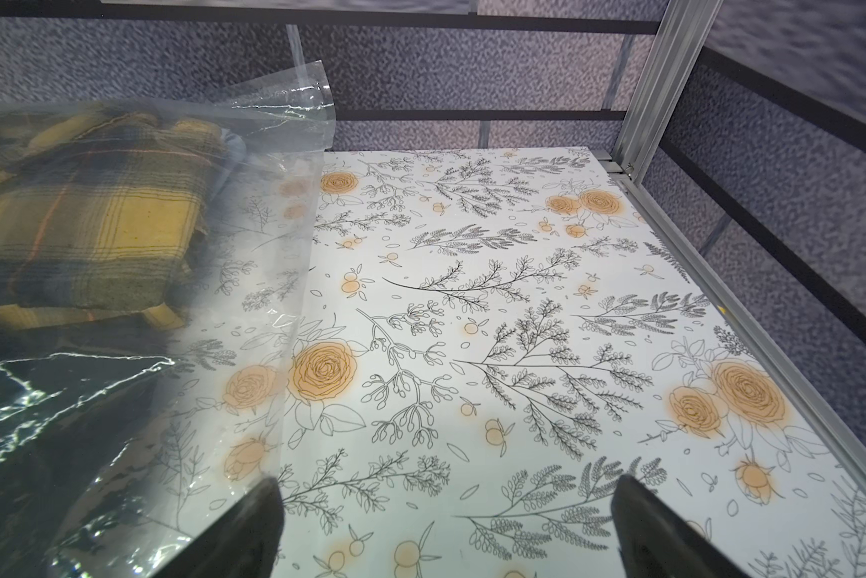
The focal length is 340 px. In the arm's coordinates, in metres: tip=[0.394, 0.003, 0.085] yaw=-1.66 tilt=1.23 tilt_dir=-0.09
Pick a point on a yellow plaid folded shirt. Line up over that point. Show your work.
Yellow plaid folded shirt: at (88, 218)
Spot straight below the gripper: (439, 551)
Error right in the picture ≈ -0.218 m
Error up in the picture ≈ 0.144 m
Picture right, in the arm's axes = (cos(yaw), sin(yaw)) = (cos(-1.66), sin(-1.66)) = (-0.089, -0.996)
Picture up, in the arm's axes = (-sin(yaw), cos(yaw)) = (0.996, -0.089)
Move = error right * picture right + error up * picture up = -0.218 * (-0.089, -0.996) + 0.144 * (0.996, -0.089) = (0.163, 0.204) m
Goal = tip + move = (0.394, 0.003) + (0.163, 0.204) = (0.557, 0.207) m
Distance to move = sqrt(0.163^2 + 0.204^2) = 0.261 m
Lined up before moving (within 0.02 m)? 0.261 >= 0.02, so no
